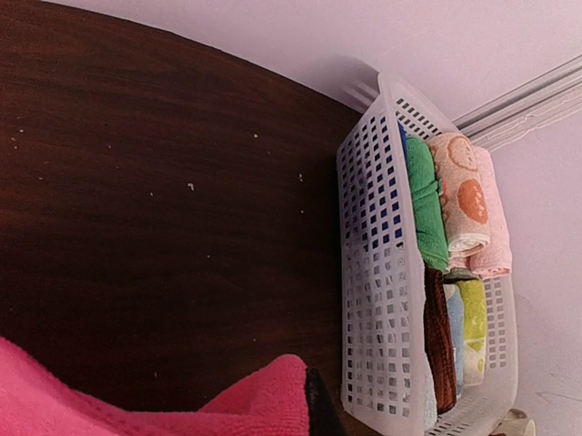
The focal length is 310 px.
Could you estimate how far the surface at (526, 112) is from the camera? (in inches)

Depth: 13.6 in.

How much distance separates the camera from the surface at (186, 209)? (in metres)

I'd estimate 0.214 m.

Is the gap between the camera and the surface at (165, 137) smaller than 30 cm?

yes

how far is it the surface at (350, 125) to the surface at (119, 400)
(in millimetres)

The distance is about 373 mm.

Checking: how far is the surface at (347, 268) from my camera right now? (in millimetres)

The surface at (347, 268) sits about 270 mm away.

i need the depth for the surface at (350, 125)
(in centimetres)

About 37.9 cm from the camera.

